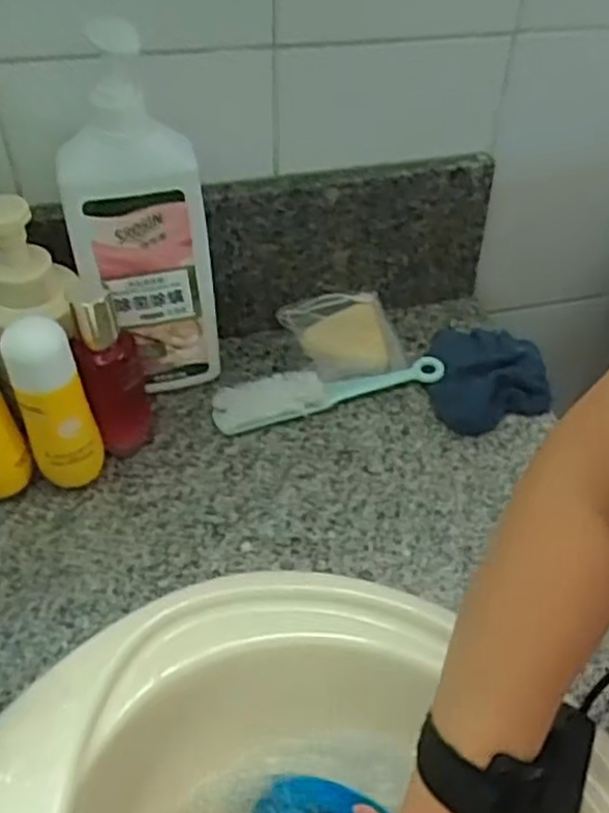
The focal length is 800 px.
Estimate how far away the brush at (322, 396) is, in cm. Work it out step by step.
Opposite edges: (212, 419), (440, 359)
Real size parallel to the image plane ≈ 20.8 cm
Size in pixels = √((440 − 212)² + (419 − 359)²) = 236 px
Depth = focal length × real size / size in pixels = 800 × 20.8 / 236 = 70.5 cm
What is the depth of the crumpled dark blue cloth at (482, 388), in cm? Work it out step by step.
Opposite edges: (427, 387), (550, 387)
Real size parallel to the image plane ≈ 11.2 cm
Size in pixels = 550 − 427 = 123 px
Depth = focal length × real size / size in pixels = 800 × 11.2 / 123 = 72.8 cm
